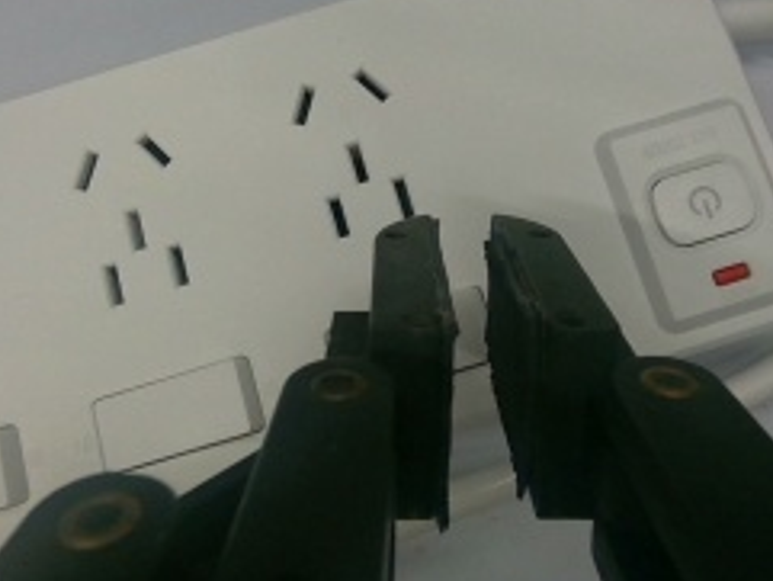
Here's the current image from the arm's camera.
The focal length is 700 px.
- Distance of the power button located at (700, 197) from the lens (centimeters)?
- 12.6 centimeters
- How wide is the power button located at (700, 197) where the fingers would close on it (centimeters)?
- 1.7 centimeters
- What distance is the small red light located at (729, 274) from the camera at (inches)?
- 4.9 inches
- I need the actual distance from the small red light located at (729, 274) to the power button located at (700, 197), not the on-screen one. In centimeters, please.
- 1.5 centimeters
